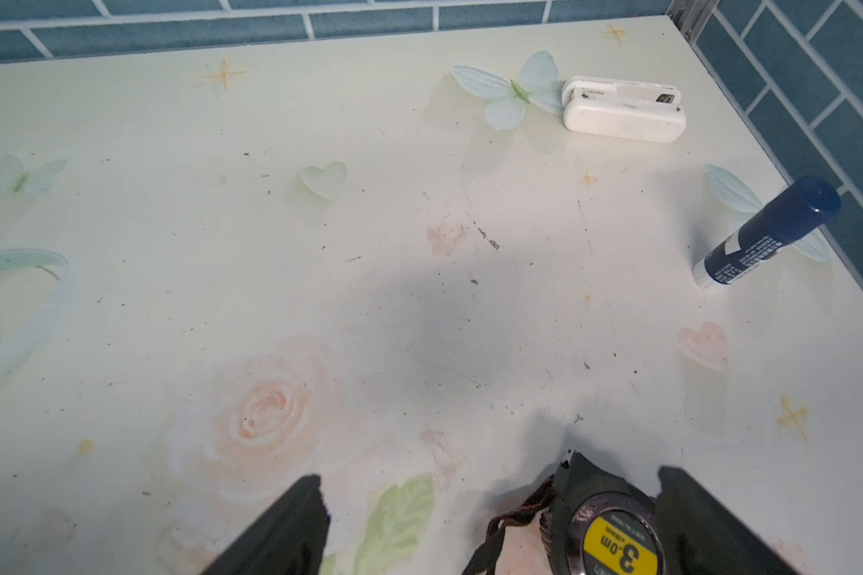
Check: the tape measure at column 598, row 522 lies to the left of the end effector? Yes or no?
no
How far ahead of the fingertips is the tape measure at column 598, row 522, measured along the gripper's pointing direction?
roughly 49 mm
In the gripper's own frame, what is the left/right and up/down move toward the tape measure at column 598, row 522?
right 54 mm; down 91 mm
